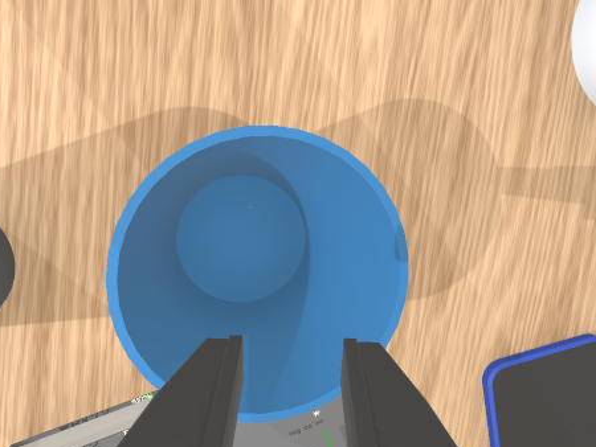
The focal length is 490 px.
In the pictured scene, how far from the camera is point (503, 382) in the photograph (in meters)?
0.256

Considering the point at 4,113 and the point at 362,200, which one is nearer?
the point at 362,200

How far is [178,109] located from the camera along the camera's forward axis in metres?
0.213

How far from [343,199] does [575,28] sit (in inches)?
6.48

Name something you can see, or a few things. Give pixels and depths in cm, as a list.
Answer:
- phone [552,415]: 26.5 cm
- cup [258,263]: 22.5 cm

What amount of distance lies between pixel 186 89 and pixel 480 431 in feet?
0.763

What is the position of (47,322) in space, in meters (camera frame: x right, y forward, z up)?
(-0.109, 0.213, -0.043)

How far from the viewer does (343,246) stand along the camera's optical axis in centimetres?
19.2

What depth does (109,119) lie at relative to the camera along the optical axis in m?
0.208

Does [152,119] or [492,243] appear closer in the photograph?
[152,119]

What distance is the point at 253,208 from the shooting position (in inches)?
8.72

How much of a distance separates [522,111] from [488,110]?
0.019m

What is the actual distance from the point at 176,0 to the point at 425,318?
7.41 inches

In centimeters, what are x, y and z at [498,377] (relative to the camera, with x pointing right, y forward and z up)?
(10.5, 25.5, -8.0)

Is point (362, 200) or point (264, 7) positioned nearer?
point (362, 200)

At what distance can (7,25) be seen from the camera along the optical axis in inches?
7.73

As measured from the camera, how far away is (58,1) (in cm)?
19.9

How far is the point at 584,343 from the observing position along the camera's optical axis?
0.864 feet
